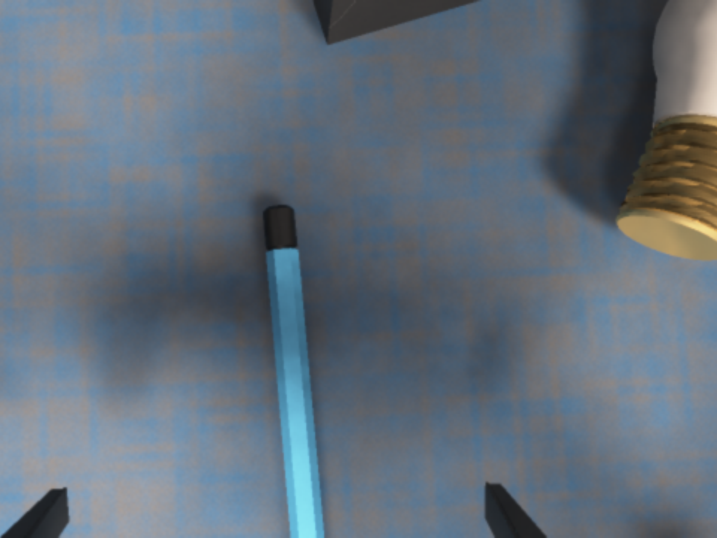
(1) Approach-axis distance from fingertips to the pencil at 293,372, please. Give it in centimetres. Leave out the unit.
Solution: 3.3
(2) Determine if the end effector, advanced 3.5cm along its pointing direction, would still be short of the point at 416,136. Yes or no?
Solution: Yes.
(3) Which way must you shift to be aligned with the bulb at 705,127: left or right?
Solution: right
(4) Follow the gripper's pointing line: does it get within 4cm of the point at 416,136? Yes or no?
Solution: No.
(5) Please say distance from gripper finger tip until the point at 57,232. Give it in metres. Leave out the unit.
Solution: 0.091
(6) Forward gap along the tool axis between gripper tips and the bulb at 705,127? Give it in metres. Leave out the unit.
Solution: 0.028
